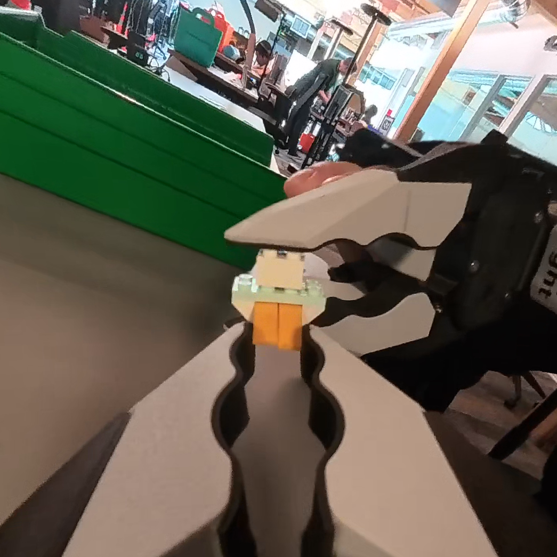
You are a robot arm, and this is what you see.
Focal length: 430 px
<question>Is it the spot at [465, 536] or the spot at [432, 377] that's closer to the camera?</question>
<answer>the spot at [465, 536]</answer>
<question>What's the extra depth of the spot at [516, 385] beyond the spot at [4, 499] in centimetres? A rough figure will do. Write numbers in words.</question>
<answer>two hundred fifty-eight centimetres</answer>
<question>Which one is closer to the lens, the spot at [199, 390] or the spot at [334, 256], in this image?</question>
<answer>the spot at [199, 390]</answer>
